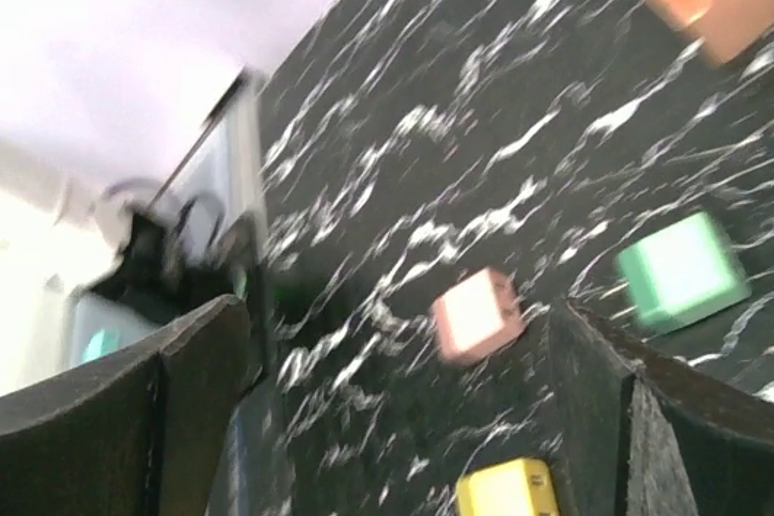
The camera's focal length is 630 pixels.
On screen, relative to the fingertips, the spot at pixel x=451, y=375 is lower.
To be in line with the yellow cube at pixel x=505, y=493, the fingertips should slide 47 mm to the right.
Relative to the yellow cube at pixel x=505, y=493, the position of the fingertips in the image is higher.
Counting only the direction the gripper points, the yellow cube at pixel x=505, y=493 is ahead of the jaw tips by 20 mm.
